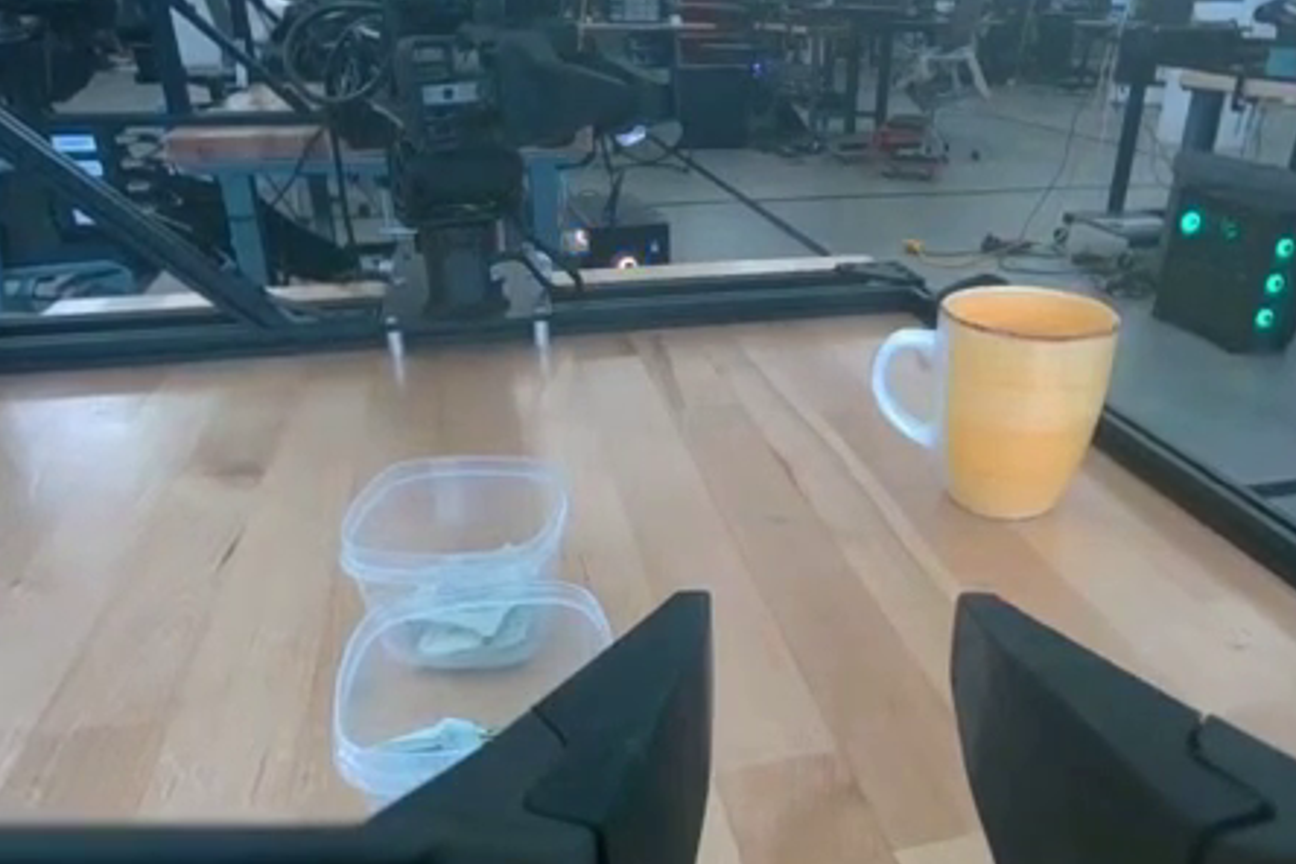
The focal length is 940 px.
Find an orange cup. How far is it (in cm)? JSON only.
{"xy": [1020, 345], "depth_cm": 44.6}
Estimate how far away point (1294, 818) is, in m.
0.058
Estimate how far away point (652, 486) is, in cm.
53.4
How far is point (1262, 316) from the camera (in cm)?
376.8
